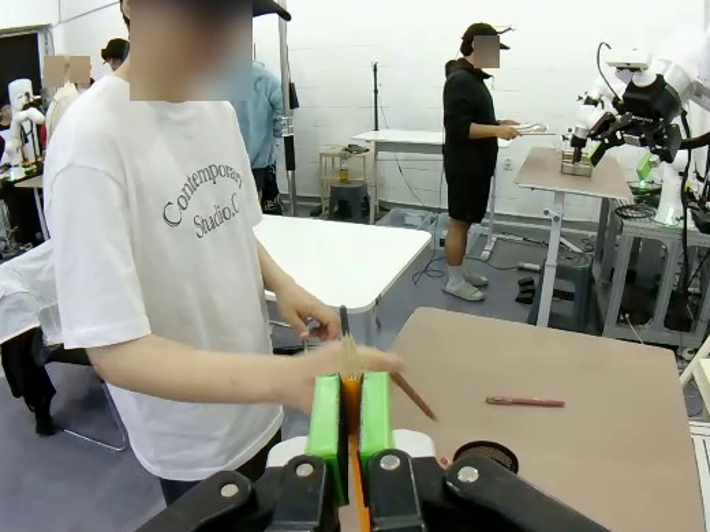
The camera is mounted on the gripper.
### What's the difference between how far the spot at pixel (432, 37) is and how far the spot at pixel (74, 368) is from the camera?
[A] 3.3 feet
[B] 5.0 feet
B

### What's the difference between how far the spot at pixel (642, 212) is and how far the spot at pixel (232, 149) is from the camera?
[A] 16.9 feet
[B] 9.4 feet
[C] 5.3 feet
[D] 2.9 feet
C

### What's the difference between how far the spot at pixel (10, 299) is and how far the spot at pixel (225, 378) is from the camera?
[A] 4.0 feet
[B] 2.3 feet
A

